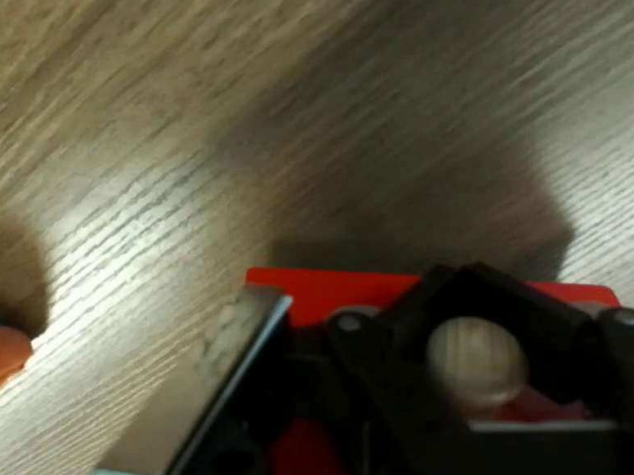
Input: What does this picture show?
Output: A close-up of a black gripper over a red object with a round, pale wooden-looking knob, on a wood-grain surface with a bit of something orange at the left edge.
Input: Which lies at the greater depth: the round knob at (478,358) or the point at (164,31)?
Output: point at (164,31)
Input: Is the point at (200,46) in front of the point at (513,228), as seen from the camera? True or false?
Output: True
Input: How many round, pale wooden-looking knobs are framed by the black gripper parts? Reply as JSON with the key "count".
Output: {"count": 1}
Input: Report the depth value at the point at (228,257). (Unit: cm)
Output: 20
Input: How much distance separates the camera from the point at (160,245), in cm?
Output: 20
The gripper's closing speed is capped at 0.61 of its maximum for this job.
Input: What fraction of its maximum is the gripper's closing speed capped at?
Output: 0.61 of its maximum
